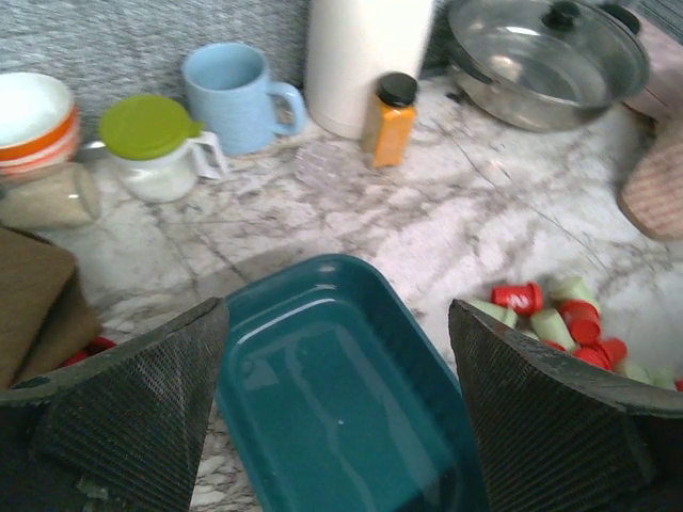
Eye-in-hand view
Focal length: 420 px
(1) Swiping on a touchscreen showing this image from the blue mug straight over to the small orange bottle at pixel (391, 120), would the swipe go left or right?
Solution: right
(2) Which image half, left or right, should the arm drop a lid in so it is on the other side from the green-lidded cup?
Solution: right
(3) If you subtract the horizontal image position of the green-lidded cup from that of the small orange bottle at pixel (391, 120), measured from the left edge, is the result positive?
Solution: yes
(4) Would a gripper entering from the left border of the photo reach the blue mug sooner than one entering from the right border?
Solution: yes
